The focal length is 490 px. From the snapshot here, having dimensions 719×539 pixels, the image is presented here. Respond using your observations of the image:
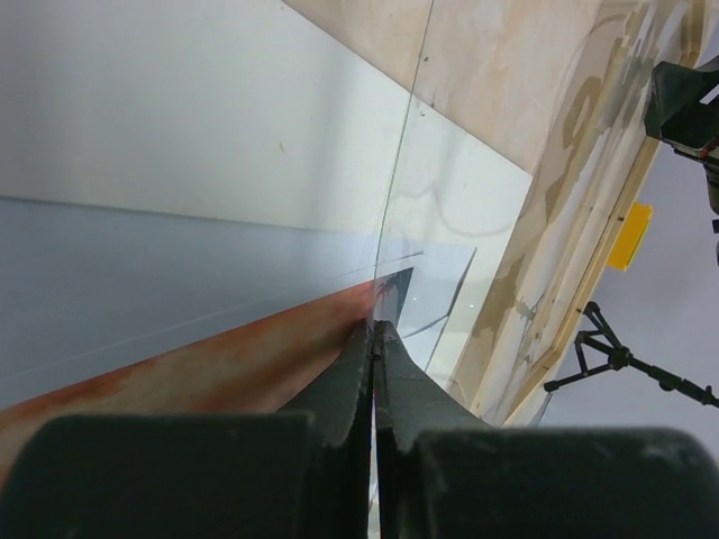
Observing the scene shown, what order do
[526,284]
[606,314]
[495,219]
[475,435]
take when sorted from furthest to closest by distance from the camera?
1. [606,314]
2. [526,284]
3. [495,219]
4. [475,435]

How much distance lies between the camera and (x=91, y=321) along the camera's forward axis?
0.075 meters

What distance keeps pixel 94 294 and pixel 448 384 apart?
20.4 centimetres

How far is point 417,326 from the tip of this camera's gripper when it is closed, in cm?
4.2

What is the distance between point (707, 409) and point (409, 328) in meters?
0.896

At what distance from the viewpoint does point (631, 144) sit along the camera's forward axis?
0.468 m

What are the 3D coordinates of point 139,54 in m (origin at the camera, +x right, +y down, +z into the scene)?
(-0.029, -0.028, 0.065)

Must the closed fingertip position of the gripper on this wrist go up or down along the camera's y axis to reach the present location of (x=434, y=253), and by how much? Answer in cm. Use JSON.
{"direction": "up", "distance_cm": 2.5}

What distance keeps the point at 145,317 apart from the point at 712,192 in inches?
22.66

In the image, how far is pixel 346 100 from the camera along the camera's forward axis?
0.103 metres

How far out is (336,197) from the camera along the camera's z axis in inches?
4.44

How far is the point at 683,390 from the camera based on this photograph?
0.663 metres

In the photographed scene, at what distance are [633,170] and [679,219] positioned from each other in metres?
0.335

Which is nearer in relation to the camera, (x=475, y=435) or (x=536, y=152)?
(x=475, y=435)

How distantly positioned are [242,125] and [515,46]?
12.0 cm

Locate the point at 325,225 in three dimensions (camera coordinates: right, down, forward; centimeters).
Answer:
(-0.8, -1.0, 11.3)

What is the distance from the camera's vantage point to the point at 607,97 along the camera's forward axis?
0.980ft

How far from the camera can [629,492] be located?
0.030 m

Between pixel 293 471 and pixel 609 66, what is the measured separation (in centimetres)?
31.5

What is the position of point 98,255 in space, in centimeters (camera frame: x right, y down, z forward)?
(-3.8, -0.2, 7.1)

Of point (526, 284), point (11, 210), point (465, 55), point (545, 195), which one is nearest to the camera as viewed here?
point (11, 210)

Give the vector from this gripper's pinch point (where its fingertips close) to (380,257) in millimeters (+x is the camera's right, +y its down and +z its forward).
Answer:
(1, -23, -7)

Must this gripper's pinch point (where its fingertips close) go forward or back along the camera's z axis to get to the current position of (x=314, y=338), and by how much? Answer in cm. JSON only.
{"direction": "back", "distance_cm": 2.1}

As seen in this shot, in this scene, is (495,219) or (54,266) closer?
(54,266)

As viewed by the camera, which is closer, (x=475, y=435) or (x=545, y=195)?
(x=475, y=435)

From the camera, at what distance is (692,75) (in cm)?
42.1

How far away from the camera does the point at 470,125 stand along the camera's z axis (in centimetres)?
15.8
